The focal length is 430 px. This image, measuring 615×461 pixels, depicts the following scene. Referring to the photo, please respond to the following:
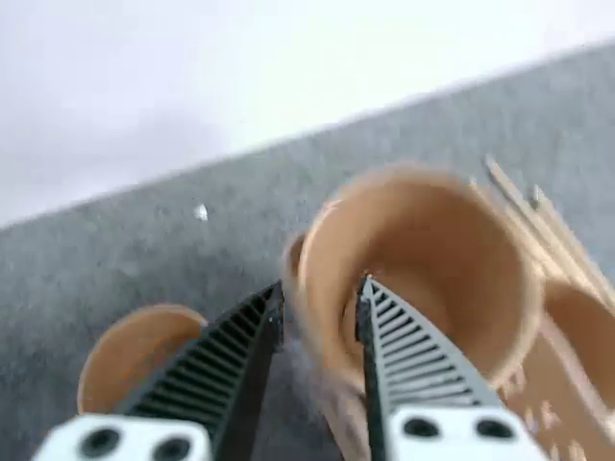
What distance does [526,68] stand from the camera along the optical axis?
428mm

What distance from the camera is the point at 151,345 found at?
0.259 m

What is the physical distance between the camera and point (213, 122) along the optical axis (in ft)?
1.145

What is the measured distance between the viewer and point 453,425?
7.5 cm

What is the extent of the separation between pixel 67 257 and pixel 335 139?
246mm

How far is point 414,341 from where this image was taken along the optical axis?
10.1 cm

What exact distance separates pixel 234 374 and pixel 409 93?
1.171ft

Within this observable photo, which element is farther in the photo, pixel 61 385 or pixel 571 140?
pixel 571 140

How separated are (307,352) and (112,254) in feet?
0.577

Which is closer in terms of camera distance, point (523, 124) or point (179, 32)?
point (179, 32)

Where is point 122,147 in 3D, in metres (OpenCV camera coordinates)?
(-0.143, -0.064, 0.339)

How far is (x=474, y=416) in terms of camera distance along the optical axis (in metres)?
0.077

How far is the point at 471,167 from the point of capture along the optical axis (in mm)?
375

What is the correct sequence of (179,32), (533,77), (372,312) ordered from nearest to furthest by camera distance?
(372,312)
(179,32)
(533,77)

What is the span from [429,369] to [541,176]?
0.333 m

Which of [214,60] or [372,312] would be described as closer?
[372,312]

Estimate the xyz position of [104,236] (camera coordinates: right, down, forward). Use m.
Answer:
(-0.166, 0.006, 0.358)

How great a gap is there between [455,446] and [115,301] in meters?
0.310

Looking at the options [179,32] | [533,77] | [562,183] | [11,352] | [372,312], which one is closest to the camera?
[372,312]

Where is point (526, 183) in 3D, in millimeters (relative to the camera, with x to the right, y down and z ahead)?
(183, -38, 365)

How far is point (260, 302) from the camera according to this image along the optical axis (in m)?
0.127

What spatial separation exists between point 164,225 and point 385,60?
227 millimetres

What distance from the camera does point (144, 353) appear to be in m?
0.259
